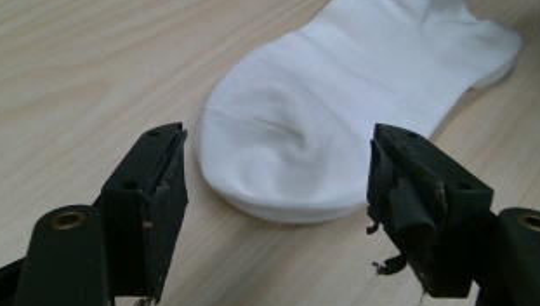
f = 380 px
I need the actual distance from the surface at 181,195 to the surface at 68,110, not the on-screen one. Tell me briefly.
Answer:
~0.090 m
What's the camera's distance to the surface at 263,212? Tell me briefly.
Answer:
I'd estimate 0.140 m.
Who is nearer to the camera, the surface at 398,197 or the surface at 377,272? Tell me briefly.
Answer:
It looks like the surface at 398,197 is nearer.
Tell me the distance from the viewpoint to the surface at 447,272. Tell me briefly.
Answer:
0.076 m, roughly.
What depth would a depth sensor at the camera report for the surface at 181,195? Tell me briefly.
Answer:
About 0.094 m from the camera.
is the camera less than 0.09 m away from the surface at 68,110
True or false?
Answer:
False.
